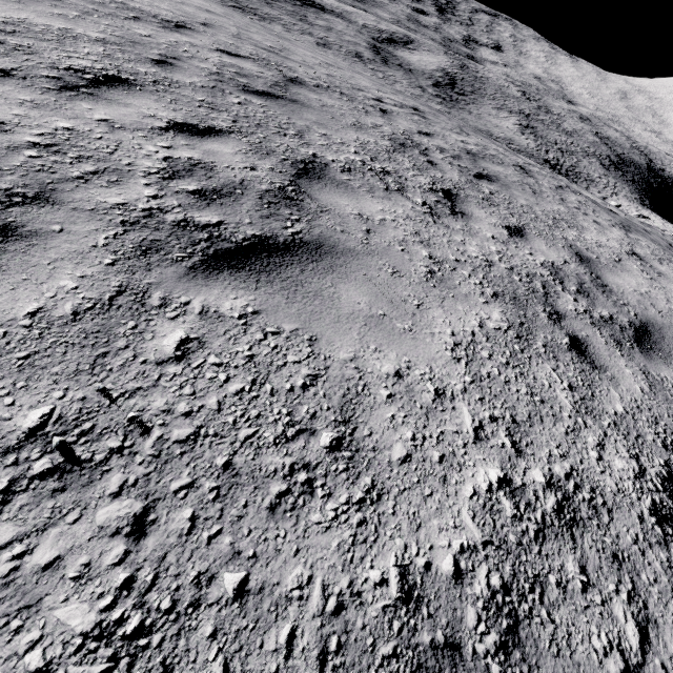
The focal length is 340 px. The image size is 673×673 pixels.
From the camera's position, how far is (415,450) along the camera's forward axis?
1651mm

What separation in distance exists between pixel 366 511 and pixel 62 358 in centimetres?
138

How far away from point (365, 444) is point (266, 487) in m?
0.50

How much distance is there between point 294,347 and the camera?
183 centimetres

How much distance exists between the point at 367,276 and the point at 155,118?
2.56 meters

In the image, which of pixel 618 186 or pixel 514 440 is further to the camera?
pixel 618 186

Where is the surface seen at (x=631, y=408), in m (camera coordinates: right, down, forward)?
(2.25, 0.55, 2.57)

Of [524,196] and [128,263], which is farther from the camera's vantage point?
[524,196]

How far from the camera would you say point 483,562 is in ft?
4.56

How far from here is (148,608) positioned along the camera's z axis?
97cm

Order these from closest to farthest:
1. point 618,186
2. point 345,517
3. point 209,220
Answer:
point 345,517
point 209,220
point 618,186

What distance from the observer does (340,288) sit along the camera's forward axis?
7.66 feet

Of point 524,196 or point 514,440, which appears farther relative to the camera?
point 524,196

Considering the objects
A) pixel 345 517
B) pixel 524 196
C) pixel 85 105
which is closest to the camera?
pixel 345 517

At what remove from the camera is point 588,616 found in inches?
54.4

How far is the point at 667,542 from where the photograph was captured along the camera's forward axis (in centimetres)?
179

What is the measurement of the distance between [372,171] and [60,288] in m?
3.73

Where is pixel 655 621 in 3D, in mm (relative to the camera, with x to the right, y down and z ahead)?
(1389, 1243, 1465)

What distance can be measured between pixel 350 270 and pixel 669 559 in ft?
7.95

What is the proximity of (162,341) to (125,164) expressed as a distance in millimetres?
1702

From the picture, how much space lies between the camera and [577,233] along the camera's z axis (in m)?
5.84

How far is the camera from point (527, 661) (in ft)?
3.94

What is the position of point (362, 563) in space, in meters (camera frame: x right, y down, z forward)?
(0.09, 0.83, 1.24)
